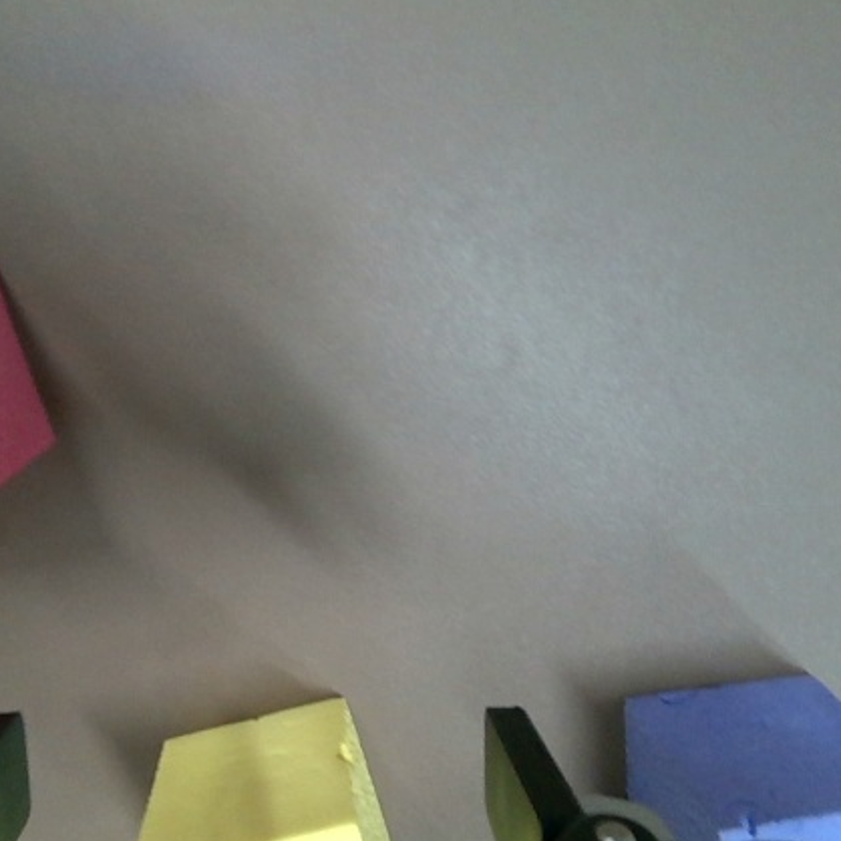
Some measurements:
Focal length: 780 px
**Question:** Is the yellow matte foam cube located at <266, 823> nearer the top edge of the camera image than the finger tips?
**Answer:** No.

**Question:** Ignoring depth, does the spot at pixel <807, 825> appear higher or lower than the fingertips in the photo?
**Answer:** Lower.

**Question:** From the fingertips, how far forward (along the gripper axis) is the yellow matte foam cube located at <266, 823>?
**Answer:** 35 mm.

